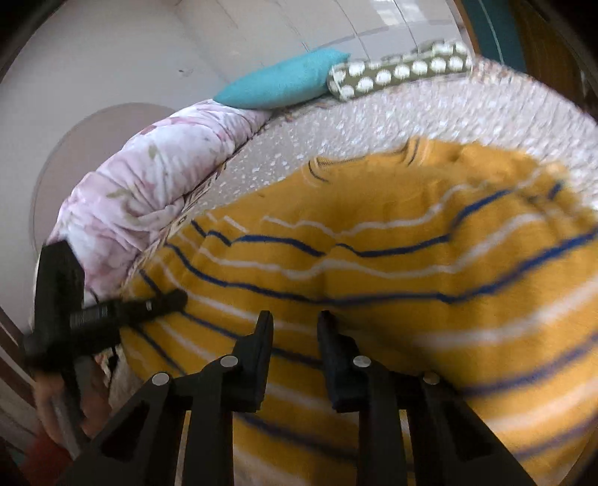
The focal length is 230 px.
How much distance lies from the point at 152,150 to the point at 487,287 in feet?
2.014

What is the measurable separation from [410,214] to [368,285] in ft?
0.161

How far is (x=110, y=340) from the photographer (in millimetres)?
169

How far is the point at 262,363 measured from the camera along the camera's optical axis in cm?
7.9

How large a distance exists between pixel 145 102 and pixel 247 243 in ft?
5.702

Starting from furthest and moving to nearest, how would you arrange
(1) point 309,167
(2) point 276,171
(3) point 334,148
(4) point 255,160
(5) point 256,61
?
(5) point 256,61 → (4) point 255,160 → (2) point 276,171 → (3) point 334,148 → (1) point 309,167

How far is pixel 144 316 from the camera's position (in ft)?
0.529

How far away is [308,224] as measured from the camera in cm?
16.1

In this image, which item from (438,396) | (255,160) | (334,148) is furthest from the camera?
(255,160)

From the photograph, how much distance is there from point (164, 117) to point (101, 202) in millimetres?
1377

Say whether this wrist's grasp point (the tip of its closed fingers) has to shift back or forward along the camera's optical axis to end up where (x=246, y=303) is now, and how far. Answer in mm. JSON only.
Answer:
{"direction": "forward", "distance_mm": 20}

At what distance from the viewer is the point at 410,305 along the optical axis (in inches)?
3.54

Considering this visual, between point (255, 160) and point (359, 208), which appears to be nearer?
point (359, 208)

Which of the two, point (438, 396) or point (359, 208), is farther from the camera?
point (359, 208)

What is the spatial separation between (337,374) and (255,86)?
0.721 meters

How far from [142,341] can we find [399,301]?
191 mm

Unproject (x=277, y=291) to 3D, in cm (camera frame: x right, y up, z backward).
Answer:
(-1.1, -2.1, -14.1)

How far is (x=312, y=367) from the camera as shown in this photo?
0.333 ft

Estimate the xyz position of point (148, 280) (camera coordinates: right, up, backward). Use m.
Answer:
(-0.147, -0.023, -0.196)

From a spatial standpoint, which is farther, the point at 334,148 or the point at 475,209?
the point at 334,148

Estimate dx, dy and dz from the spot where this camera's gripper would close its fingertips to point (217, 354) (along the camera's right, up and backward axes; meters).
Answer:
(-0.051, -0.026, -0.004)

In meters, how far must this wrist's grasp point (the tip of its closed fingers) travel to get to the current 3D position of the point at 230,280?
0.070

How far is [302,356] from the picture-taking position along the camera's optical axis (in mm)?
108

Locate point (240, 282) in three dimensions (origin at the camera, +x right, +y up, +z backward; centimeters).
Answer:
(-4.0, -1.8, -16.4)

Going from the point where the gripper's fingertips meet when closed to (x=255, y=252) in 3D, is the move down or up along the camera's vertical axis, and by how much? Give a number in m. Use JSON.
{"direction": "up", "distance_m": 0.040}

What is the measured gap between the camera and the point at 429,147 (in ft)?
0.557

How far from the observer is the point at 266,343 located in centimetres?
9.2
